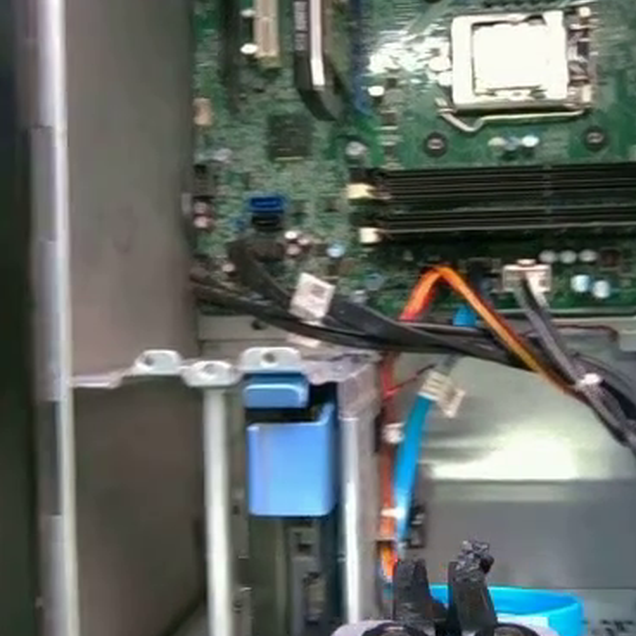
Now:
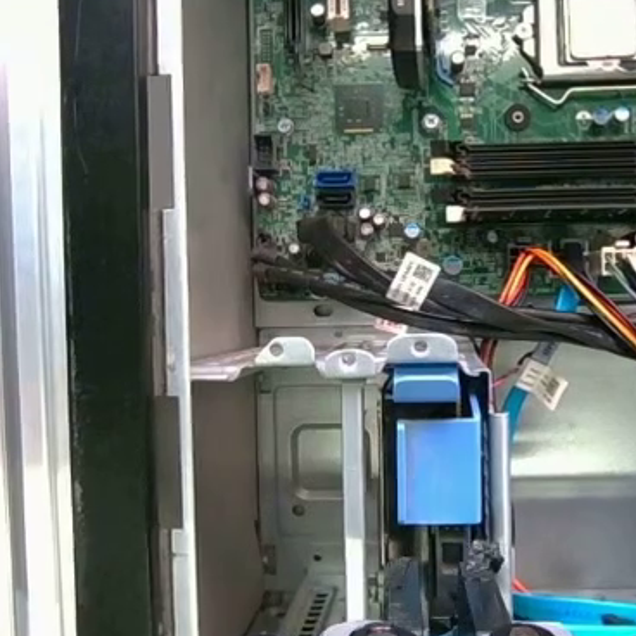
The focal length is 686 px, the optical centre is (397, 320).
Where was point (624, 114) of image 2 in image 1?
[533, 141]
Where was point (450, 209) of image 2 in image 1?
[365, 231]
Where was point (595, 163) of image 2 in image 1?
[504, 186]
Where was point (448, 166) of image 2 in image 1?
[364, 191]
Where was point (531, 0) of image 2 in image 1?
[446, 36]
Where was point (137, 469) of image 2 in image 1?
[18, 463]
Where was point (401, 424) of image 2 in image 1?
[255, 427]
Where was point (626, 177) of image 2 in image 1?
[535, 199]
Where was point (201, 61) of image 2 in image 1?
[124, 102]
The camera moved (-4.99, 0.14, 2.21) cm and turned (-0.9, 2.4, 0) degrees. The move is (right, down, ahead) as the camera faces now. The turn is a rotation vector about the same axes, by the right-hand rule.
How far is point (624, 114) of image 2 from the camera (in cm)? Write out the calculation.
Match in image 1: (533, 141)
Lens distortion: small
With the camera's turn undone = (533, 141) rotated by (0.9, -2.4, 0) degrees = (504, 131)
Shift in x = 504 - 624 = -120 px
Pixels from centre = 504 - 397 = 107 px
Depth = (focal length · move right - pixels from centre · move ahead) / shift = (686 · (-4.99) - 107 · 2.21) / (-120) = (-3423.14 - 236.47) / (-120) = -3659.61 / (-120) = 30.5 cm
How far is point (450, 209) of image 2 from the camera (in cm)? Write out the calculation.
Match in image 1: (365, 231)
Lens distortion: small
With the camera's turn undone = (365, 231) rotated by (0.9, -2.4, 0) degrees = (336, 220)
Shift in x = 336 - 450 = -114 px
Pixels from centre = 336 - 397 = -61 px
Depth = (focal length · move right - pixels from centre · move ahead) / shift = (686 · (-4.99) - (-61) · 2.21) / (-114) = (-3423.14 - (-134.81)) / (-114) = -3288.33 / (-114) = 28.8 cm
